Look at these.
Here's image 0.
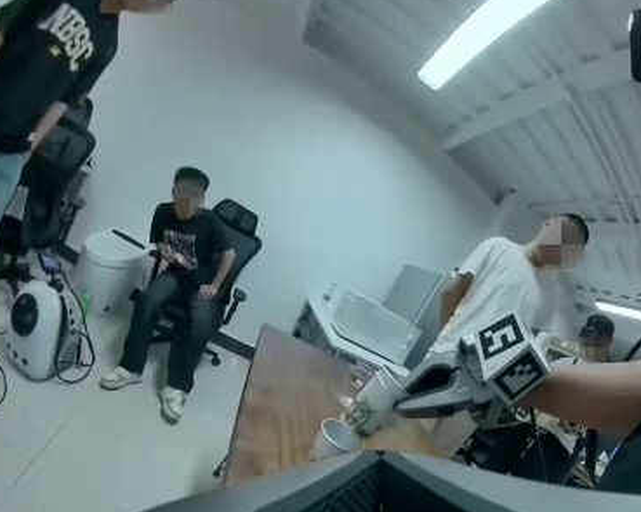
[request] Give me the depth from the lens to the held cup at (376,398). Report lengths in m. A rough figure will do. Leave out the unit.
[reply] 0.3
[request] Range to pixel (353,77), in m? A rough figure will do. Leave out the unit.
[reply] 2.3
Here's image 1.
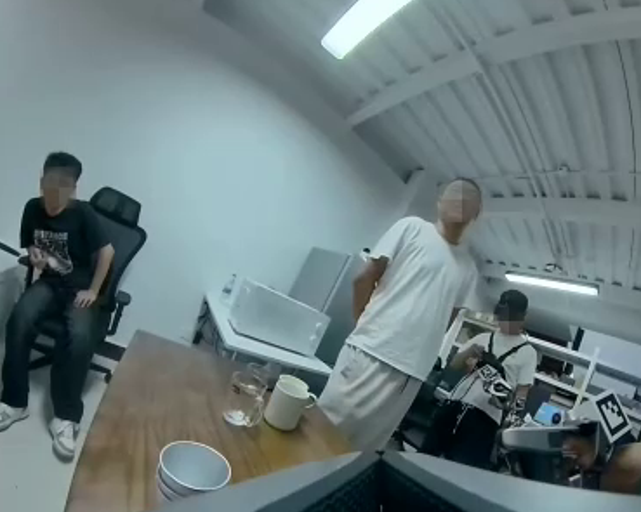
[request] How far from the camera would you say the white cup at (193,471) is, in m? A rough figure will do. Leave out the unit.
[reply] 0.2
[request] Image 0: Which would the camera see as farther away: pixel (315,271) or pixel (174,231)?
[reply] pixel (315,271)
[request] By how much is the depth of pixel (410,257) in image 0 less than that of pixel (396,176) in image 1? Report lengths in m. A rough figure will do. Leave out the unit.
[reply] 0.4
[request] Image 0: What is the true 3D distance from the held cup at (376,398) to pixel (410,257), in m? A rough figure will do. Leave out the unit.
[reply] 2.3
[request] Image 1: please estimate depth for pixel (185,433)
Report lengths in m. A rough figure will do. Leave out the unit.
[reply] 0.4
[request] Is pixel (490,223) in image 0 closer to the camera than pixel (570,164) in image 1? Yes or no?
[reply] no
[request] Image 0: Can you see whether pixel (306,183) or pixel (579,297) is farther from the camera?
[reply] pixel (579,297)
